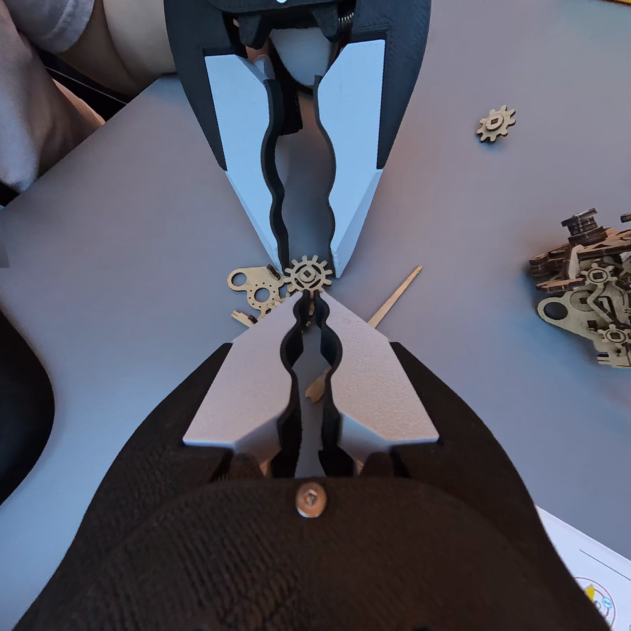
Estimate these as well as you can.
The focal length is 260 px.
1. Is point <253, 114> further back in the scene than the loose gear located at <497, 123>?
No
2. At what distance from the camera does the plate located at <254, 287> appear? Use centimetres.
17 centimetres
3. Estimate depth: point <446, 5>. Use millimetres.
244 millimetres
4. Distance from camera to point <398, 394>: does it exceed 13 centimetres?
No
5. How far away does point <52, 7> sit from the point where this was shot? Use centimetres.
21 centimetres
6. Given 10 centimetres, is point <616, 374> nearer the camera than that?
No
